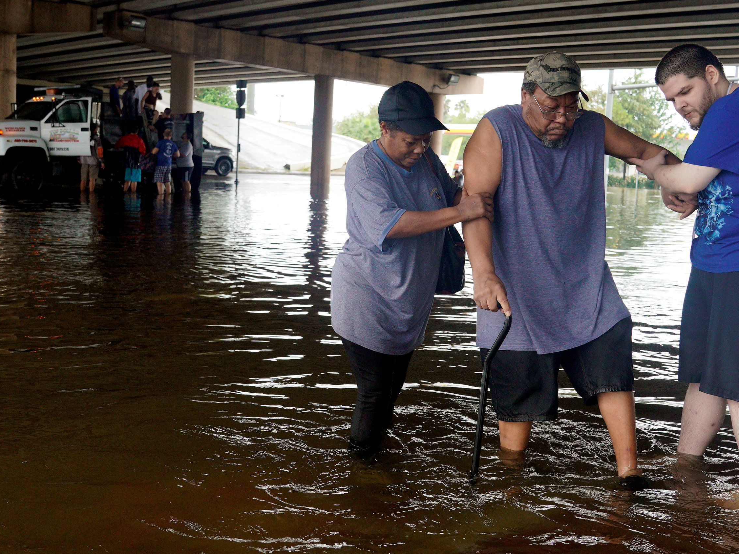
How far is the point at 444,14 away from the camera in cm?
2182

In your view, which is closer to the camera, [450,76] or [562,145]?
[562,145]

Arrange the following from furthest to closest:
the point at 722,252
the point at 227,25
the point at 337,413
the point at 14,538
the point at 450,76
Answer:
the point at 450,76, the point at 227,25, the point at 337,413, the point at 722,252, the point at 14,538

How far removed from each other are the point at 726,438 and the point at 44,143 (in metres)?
18.5

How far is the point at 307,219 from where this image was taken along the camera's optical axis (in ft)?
52.8

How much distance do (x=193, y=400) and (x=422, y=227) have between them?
1.74 m

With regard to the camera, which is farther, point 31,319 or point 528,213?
point 31,319

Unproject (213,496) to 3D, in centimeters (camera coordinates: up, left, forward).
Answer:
(-79, 56, 309)

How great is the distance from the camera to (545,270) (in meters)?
3.31

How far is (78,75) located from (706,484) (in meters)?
48.5

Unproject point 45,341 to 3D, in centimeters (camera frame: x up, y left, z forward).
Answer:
(-40, 199, 530)

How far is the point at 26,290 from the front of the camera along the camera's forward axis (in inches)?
273

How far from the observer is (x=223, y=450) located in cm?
358

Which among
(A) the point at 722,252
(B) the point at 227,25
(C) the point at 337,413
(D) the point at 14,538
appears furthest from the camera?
(B) the point at 227,25

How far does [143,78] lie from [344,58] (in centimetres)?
1869

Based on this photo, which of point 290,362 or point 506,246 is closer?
point 506,246

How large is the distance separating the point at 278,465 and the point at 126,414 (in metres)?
0.96

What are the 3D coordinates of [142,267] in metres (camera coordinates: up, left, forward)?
(0.09, 2.26, 8.61)

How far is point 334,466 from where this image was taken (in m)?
3.45

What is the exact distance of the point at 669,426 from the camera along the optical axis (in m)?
4.24

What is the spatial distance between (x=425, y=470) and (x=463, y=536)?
630 mm

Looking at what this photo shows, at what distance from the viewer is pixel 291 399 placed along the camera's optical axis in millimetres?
4415

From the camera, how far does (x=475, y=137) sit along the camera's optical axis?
3.31m
